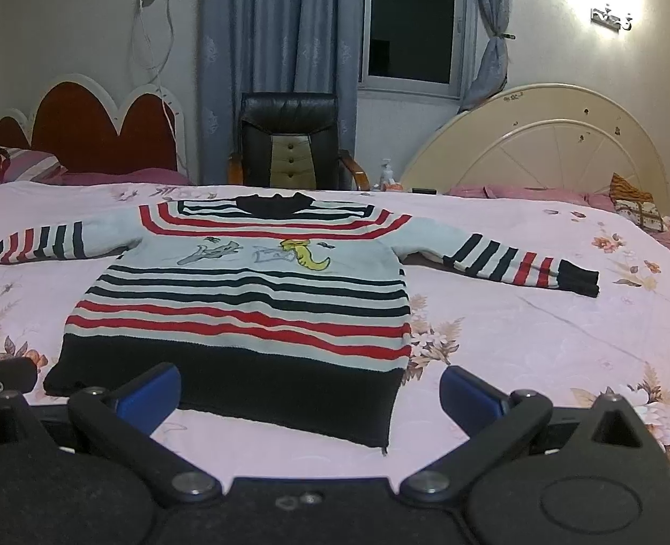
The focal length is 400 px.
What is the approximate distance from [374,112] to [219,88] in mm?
782

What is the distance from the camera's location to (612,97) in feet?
5.704

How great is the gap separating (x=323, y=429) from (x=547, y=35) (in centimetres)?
220.0

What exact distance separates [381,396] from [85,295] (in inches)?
16.57

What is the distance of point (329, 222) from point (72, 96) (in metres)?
1.938

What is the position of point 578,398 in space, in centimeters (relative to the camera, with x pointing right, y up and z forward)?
(26.5, -13.5, 36.0)

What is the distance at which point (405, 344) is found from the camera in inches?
16.82

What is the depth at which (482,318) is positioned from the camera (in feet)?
1.594

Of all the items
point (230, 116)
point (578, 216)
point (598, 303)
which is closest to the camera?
point (598, 303)

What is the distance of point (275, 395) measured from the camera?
364 mm

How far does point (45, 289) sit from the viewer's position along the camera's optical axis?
48.9 centimetres

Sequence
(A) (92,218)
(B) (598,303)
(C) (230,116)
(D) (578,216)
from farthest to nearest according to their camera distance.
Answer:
(C) (230,116) → (D) (578,216) → (A) (92,218) → (B) (598,303)

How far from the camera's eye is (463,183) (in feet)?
6.563

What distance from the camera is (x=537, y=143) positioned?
187.9cm

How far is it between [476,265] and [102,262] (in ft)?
1.981

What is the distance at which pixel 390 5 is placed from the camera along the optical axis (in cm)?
166.9

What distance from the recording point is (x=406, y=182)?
1998 millimetres

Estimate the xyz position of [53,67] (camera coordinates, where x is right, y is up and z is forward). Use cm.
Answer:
(-157.4, 117.1, 162.1)

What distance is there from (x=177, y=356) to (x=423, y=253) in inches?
15.58

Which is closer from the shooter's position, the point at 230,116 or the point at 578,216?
the point at 578,216

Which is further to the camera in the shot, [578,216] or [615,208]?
[615,208]

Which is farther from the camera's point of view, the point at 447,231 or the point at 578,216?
the point at 578,216

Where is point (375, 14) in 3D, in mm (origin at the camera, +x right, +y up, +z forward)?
(214, 1284, 1693)
